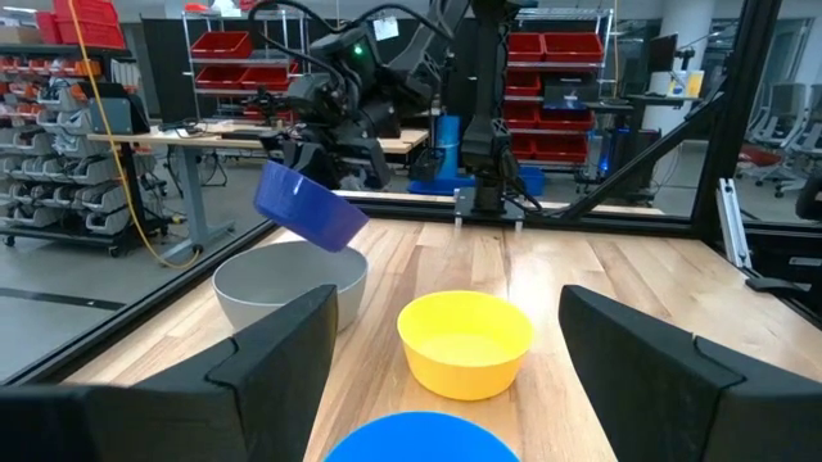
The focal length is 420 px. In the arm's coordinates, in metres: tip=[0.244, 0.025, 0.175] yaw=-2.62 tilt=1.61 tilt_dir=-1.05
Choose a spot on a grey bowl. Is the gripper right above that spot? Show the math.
Grey bowl: pixel (284, 285)
Going straight down, the gripper lands: below the image
Gap right in the image ≈ -0.161 m
Gap up in the image ≈ 0.348 m
Image right, in the arm's axes = (cos(yaw), sin(yaw)) = (cos(-2.62), sin(-2.62)) = (-0.867, -0.498)
Image up, in the arm's axes = (-sin(yaw), cos(yaw)) = (0.498, -0.867)
Move = gap right × image right + gap up × image up = -0.161 × (-0.867, -0.498) + 0.348 × (0.498, -0.867) = (0.313, -0.222) m
Target = tip + move = (0.244, 0.025) + (0.313, -0.222) = (0.557, -0.197) m
Length of the move = √(0.313² + (-0.222)²) = 0.384 m
Lined up (within 0.02 m)? 0.384 ≥ 0.02, so no
